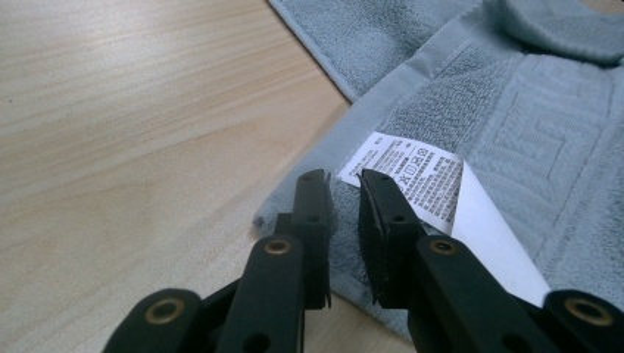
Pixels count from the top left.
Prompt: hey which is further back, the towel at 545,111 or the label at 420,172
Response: The towel is deeper.

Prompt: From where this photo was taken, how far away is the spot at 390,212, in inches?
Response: Close to 3.0 in.

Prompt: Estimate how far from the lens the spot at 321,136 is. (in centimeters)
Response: I'd estimate 14.1 cm.

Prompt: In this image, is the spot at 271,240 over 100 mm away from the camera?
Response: no

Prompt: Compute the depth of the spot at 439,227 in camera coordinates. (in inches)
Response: About 4.0 in from the camera.

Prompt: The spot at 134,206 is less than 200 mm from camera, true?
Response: yes

